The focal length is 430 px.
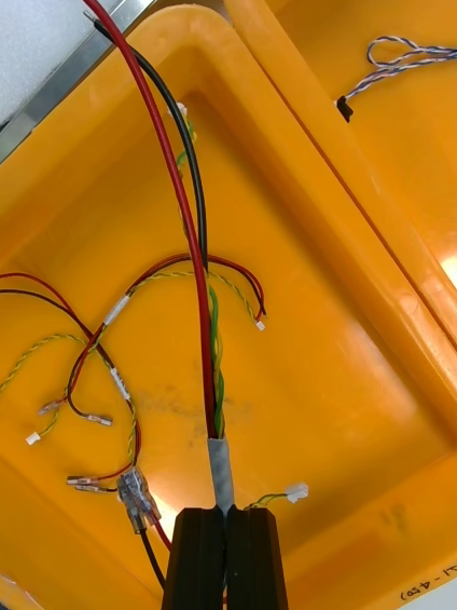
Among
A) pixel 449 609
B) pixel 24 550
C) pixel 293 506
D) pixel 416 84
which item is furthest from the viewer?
pixel 449 609

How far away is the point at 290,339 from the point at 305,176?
120 millimetres

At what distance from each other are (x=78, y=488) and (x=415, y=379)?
24.7cm

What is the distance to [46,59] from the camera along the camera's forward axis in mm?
231

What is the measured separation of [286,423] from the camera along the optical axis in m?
0.297

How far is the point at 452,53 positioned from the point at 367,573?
32.3cm

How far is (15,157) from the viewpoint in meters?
0.186

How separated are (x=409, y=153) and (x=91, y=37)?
186mm

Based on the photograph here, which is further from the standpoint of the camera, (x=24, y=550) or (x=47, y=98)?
(x=24, y=550)

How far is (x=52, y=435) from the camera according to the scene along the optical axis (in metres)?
0.295

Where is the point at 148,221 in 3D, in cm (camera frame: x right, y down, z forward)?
(-4.9, -5.0, 25.8)

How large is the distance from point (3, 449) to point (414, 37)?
36.7 centimetres

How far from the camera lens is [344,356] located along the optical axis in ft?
0.934

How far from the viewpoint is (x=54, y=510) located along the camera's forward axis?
0.310 metres

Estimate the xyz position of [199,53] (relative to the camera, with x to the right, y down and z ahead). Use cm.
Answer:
(-1.2, -10.5, 17.9)

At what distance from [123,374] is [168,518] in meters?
0.123

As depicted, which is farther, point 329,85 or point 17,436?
point 17,436

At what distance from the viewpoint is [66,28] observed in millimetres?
227

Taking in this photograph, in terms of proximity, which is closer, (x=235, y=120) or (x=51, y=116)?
(x=51, y=116)

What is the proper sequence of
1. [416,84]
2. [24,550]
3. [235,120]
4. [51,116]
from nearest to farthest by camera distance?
[51,116] < [235,120] < [416,84] < [24,550]

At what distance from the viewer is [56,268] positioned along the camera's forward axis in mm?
264

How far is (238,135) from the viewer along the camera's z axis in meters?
0.238

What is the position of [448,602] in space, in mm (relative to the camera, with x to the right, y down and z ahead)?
(189, 256, 357)
